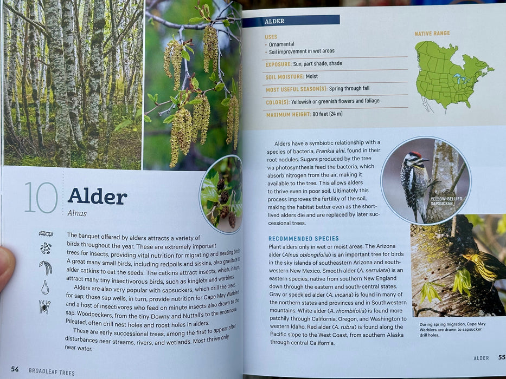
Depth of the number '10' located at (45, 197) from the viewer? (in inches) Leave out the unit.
15.7
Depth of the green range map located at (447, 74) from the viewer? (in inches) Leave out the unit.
16.4
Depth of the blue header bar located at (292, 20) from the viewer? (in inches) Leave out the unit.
16.5
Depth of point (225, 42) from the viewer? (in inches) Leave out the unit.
15.8
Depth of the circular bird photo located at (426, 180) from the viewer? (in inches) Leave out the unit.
16.5
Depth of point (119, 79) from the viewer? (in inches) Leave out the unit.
15.6
